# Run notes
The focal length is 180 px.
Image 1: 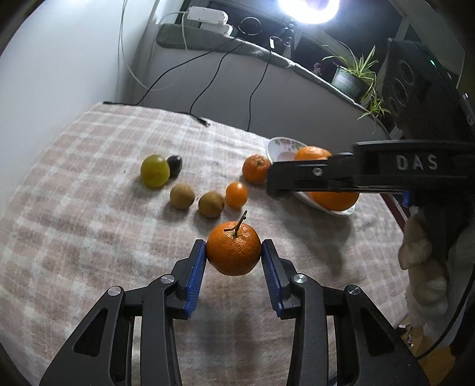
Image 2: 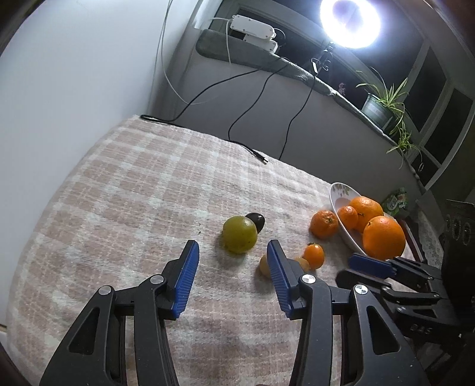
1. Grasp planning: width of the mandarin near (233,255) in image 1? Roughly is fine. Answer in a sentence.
The width across the mandarin near (233,255) in image 1 works out to 37 mm.
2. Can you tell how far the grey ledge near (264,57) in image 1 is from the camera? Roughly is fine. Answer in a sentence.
Seen from the camera, the grey ledge near (264,57) in image 1 lies at a depth of 435 mm.
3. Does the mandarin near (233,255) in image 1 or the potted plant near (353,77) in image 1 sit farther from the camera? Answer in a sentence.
Comparing the potted plant near (353,77) in image 1 and the mandarin near (233,255) in image 1, the more distant object is the potted plant.
